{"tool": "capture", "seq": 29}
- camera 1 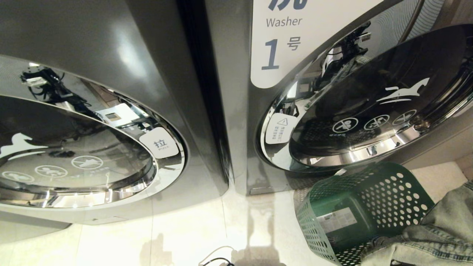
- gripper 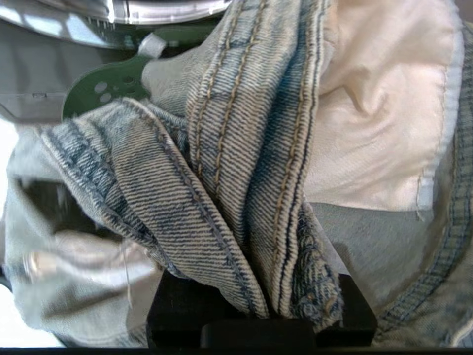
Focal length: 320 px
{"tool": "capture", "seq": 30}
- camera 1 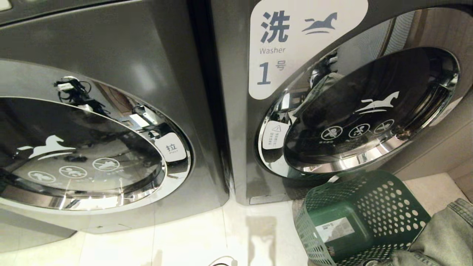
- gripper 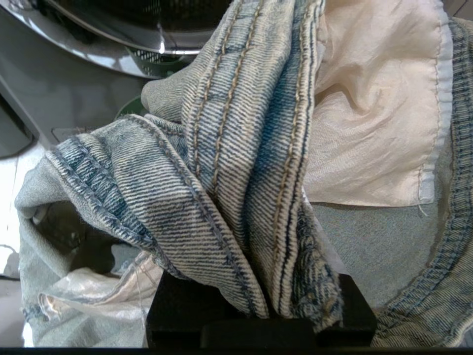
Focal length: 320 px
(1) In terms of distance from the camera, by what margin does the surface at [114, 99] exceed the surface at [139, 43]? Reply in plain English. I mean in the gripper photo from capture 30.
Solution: The surface at [114, 99] is farther by 11.7 cm.
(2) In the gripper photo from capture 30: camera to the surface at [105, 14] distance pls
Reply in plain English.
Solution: Roughly 40.2 cm.
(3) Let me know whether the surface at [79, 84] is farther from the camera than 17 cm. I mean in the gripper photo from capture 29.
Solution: yep
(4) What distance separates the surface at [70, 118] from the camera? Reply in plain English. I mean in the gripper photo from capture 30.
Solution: I'd estimate 59.3 cm.
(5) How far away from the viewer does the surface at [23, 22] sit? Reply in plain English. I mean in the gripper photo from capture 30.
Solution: Estimated at 39.0 cm.
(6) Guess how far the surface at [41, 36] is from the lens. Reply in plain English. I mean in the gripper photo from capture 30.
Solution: Estimated at 41.0 cm.
